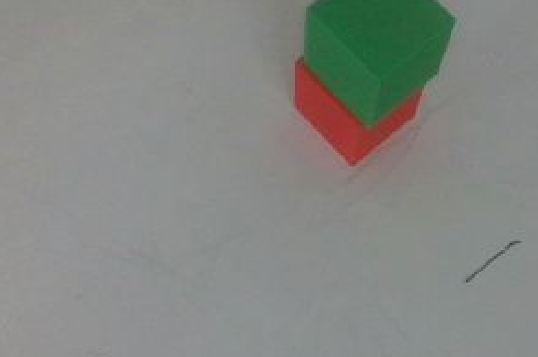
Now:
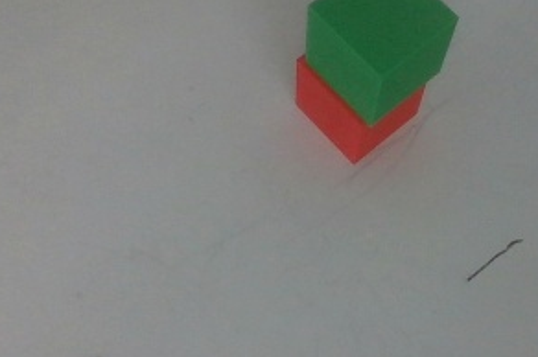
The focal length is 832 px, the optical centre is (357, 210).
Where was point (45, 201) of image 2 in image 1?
[44, 203]
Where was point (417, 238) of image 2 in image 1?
[416, 239]
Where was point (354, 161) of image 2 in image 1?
[353, 162]
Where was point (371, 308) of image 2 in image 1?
[370, 309]
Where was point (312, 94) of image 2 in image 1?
[310, 96]
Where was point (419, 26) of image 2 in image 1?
[416, 28]
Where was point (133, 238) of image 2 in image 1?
[132, 240]
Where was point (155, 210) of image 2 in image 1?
[154, 212]
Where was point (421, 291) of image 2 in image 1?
[419, 292]
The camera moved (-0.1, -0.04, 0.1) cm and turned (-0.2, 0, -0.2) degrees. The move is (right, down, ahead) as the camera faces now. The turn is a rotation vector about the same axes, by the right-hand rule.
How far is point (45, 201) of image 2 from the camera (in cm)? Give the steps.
Same point in image 1: (44, 203)
Lens distortion: small
With the camera's turn undone = (44, 203) rotated by (0.2, 0, 0.2) degrees = (44, 199)
Disparity in y = 199 - 201 = -2 px, too small to triangulate
Depth ≈ 44.1 cm
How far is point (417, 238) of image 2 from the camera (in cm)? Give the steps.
Same point in image 1: (416, 239)
Lens distortion: small
With the camera's turn undone = (416, 239) rotated by (0.2, 0, 0.2) degrees = (416, 236)
Disparity in y = 236 - 238 = -2 px, too small to triangulate
Depth ≈ 44.1 cm
